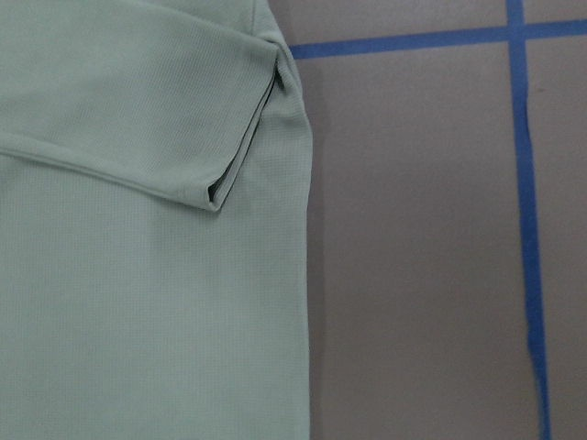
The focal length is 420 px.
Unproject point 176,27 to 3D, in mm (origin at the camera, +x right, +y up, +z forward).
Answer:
(-80, 130, 289)

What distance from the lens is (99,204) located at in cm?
28.6

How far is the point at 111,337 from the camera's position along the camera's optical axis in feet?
0.92

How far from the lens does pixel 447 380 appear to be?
25.0 cm

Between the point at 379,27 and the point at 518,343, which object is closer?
the point at 518,343

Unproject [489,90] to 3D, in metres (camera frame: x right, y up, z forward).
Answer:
(0.120, 0.079, 0.260)

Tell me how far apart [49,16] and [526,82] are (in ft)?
1.08

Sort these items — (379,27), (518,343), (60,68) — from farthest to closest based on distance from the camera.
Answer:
(60,68) → (379,27) → (518,343)

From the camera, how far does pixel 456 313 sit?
0.25m

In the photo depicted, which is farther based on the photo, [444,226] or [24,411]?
[24,411]

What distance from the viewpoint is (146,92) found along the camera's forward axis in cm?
28.9

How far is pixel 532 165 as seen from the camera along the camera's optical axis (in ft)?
0.83

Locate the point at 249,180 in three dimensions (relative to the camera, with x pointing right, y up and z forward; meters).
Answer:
(-0.030, 0.025, 0.276)

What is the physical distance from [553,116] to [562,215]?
0.06 meters

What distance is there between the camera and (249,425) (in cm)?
26.4

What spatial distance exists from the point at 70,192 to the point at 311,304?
0.18 m

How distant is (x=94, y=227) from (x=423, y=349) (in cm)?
22.6

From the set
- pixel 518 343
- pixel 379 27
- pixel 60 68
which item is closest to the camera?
pixel 518 343

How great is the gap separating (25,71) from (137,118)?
97 millimetres

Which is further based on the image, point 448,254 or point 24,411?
point 24,411

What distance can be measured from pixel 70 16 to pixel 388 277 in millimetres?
287

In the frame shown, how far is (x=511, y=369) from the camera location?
0.25 m

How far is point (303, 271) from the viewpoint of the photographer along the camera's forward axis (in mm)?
266
